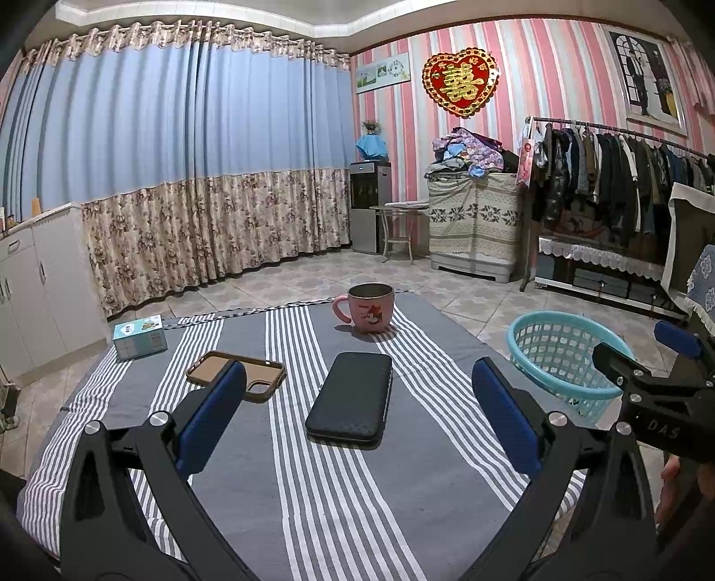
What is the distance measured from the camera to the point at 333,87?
2709 mm

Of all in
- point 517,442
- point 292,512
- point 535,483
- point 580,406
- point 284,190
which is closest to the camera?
point 535,483

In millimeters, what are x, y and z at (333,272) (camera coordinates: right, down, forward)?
(-216, -111, 2481)

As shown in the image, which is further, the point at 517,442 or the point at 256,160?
the point at 256,160

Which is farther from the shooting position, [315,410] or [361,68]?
[361,68]

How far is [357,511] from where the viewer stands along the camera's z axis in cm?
17.1

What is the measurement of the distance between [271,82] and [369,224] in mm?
1913

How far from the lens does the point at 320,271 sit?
8.306 feet

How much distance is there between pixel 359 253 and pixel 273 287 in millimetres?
1225

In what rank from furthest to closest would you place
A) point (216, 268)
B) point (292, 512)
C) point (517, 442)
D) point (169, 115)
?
point (216, 268), point (169, 115), point (292, 512), point (517, 442)

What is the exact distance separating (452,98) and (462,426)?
292.5cm

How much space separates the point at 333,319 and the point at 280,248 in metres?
2.436

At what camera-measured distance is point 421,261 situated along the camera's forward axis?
2.715 metres

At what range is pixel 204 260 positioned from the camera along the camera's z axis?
218.6 centimetres

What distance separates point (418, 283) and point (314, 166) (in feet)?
5.680

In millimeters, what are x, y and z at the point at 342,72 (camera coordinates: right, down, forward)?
(-180, -2687, 2735)

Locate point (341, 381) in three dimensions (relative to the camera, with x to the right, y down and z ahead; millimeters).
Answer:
(-19, 120, 327)

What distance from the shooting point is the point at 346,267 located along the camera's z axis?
260.3cm

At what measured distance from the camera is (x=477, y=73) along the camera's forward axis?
1916 millimetres

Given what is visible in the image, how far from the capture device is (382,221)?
9.424 ft

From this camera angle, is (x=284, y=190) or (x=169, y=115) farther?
(x=284, y=190)

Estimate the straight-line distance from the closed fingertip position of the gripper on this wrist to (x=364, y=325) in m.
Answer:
0.332

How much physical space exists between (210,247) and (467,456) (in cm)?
248.3

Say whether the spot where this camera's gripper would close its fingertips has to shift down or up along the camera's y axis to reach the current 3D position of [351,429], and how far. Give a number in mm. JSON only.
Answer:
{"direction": "down", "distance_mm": 111}

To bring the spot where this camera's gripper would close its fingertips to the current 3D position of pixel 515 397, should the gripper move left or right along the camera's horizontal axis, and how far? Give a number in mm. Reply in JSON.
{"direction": "right", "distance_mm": 53}

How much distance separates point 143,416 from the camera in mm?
252

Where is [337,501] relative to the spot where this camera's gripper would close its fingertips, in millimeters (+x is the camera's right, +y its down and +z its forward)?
(-17, 151, 52)
